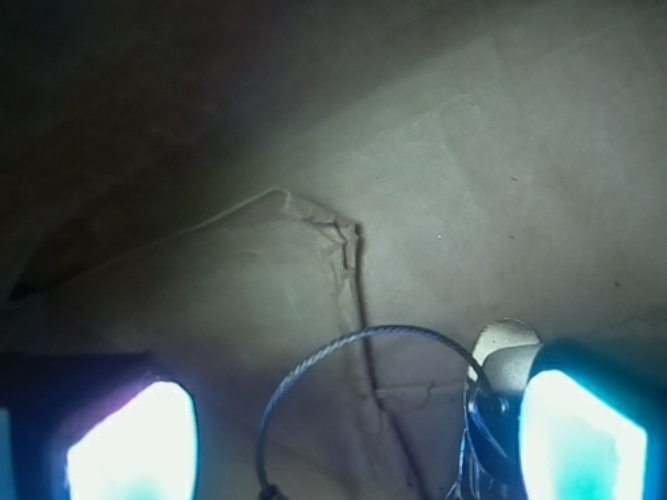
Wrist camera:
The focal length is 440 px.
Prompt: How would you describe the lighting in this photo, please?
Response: Dim overall, with glaring bright fingertips.

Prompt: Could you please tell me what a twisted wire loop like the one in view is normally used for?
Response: A loop like this is normally used to hold small items such as keys or tags together.

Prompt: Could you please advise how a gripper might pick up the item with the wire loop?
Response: Close the fingers gently around the wire loop and lift slowly so that it doesn't slip.

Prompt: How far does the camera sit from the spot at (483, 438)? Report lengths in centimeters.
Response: 9.4 cm

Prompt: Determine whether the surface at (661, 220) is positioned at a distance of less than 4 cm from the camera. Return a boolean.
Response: false

